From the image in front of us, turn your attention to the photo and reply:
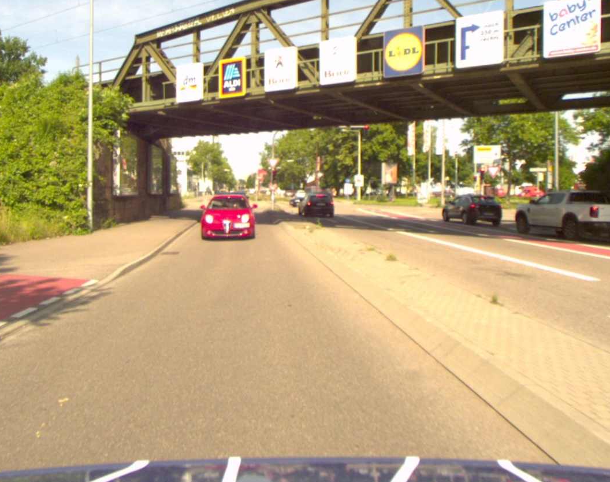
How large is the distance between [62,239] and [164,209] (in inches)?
782

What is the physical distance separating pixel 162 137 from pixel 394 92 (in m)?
19.1

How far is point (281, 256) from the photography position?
536 inches

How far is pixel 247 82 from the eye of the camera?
814 inches

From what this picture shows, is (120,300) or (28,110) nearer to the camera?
(120,300)

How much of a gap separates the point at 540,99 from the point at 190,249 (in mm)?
14405

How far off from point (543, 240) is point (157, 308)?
18.1 meters

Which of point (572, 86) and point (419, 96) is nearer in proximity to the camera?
point (572, 86)

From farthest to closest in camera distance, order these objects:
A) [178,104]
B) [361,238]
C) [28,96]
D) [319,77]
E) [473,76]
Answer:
1. [28,96]
2. [178,104]
3. [361,238]
4. [319,77]
5. [473,76]

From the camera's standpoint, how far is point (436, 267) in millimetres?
12356

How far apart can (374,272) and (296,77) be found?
10487 millimetres

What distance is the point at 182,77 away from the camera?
20506 mm

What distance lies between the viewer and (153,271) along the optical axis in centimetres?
1089

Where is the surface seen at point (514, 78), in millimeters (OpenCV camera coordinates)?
(5790, -4666, 15545)

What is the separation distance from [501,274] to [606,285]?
5.90 feet

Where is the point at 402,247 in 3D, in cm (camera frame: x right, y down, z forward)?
(277, 14, 1654)

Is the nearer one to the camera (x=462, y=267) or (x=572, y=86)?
(x=462, y=267)

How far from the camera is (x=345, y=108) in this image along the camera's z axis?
23.8 m

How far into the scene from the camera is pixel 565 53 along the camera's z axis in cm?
1446

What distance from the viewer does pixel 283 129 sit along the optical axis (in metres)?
29.5

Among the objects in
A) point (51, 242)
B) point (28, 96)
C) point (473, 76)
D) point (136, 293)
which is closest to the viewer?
point (136, 293)

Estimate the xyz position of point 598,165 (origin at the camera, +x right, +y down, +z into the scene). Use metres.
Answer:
(13.13, -3.58, 25.93)

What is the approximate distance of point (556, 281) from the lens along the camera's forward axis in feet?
36.4
